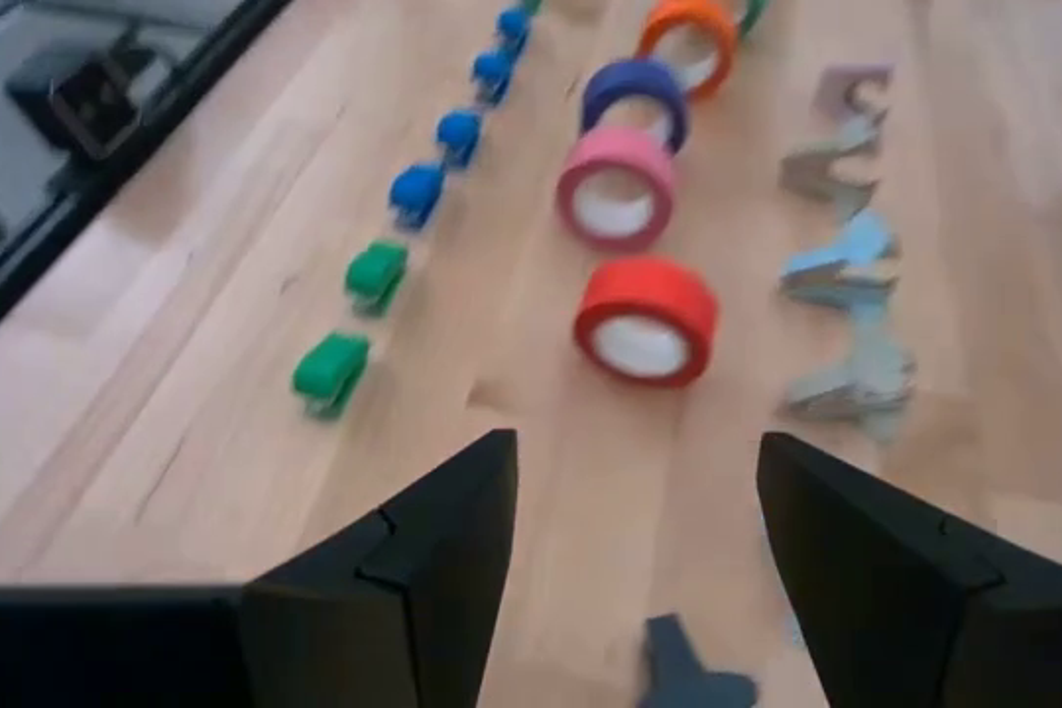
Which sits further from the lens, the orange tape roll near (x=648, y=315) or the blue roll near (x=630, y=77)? blue roll
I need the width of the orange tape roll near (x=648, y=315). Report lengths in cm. 5.6
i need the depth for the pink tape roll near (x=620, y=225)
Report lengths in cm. 33.7
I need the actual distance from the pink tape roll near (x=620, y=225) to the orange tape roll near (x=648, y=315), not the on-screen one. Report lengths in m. 0.095
